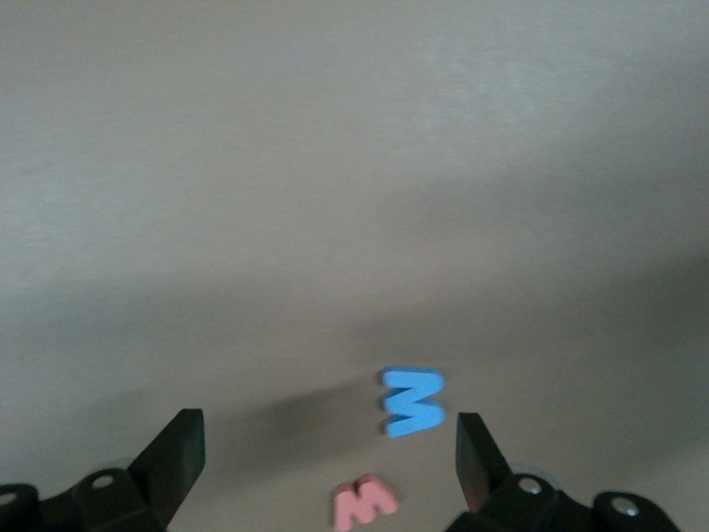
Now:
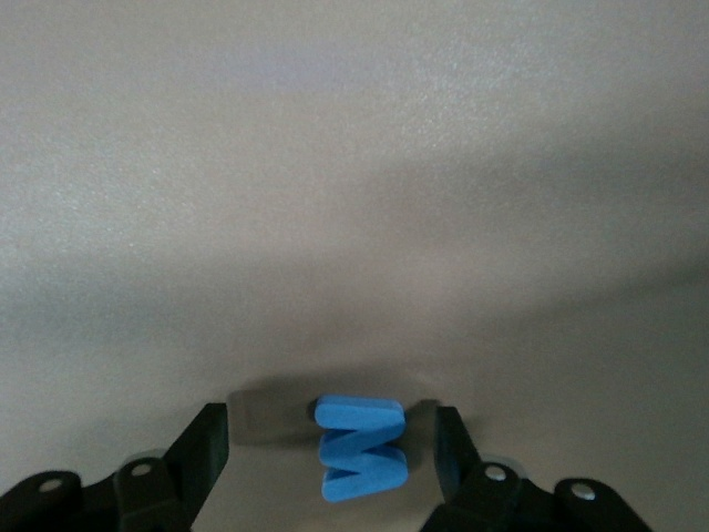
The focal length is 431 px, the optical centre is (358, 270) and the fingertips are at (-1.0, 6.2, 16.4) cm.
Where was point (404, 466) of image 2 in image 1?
[442, 411]
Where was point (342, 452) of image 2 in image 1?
[401, 403]
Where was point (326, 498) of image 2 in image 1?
[391, 433]
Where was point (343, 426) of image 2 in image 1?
[403, 385]
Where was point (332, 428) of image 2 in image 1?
[396, 387]
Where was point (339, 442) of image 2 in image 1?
[399, 396]
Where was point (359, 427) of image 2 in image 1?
[413, 385]
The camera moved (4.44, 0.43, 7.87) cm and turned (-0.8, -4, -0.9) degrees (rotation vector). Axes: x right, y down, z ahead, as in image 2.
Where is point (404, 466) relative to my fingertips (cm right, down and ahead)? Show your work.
Match in image 1: (442, 411)
Lens distortion: small
Without the rotation = (442, 411) rotated by (0.8, 4, 0.9) degrees = (471, 408)
Shift in x = 471 - 404 = 67 px
Pixels from centre = 471 - 358 = 113 px
Depth = (focal length * move right - pixels from centre * move ahead) / shift = (431 * 4.44 - 113 * 7.87) / 67 = (1913.64 - 889.31) / 67 = 1024.33 / 67 = 15.3 cm
Right of the camera = (x - centre x) * depth / focal length = (404 - 358) * 15.3 / 431 = 1.6 cm
Down from the camera = (y - centre y) * depth / focal length = (466 - 270) * 15.3 / 431 = 7.0 cm
Offset = (right, down, depth) - fingertips = (1.6, 7.0, 15.3) - (-1.0, 6.2, 16.4) = (2.6, 0.8, -1.1) cm
Between the fingers? maybe
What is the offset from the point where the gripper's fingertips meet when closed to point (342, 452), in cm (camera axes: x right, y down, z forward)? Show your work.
Match in image 1: (401, 403)
Lens distortion: small
Without the rotation = (401, 403) rotated by (0.8, 4, 0.9) degrees = (429, 399)
Shift in x = 429 - 342 = 87 px
Pixels from centre = 429 - 358 = 71 px
Depth = (focal length * move right - pixels from centre * move ahead) / shift = (431 * 4.44 - 71 * 7.87) / 87 = (1913.64 - 558.77) / 87 = 1354.87 / 87 = 15.6 cm
Right of the camera = (x - centre x) * depth / focal length = (342 - 358) * 15.6 / 431 = -0.6 cm
Down from the camera = (y - centre y) * depth / focal length = (452 - 270) * 15.6 / 431 = 6.6 cm
Offset = (right, down, depth) - fingertips = (-0.6, 6.6, 15.6) - (-1.0, 6.2, 16.4) = (0.4, 0.4, -0.8) cm
Between the fingers? yes
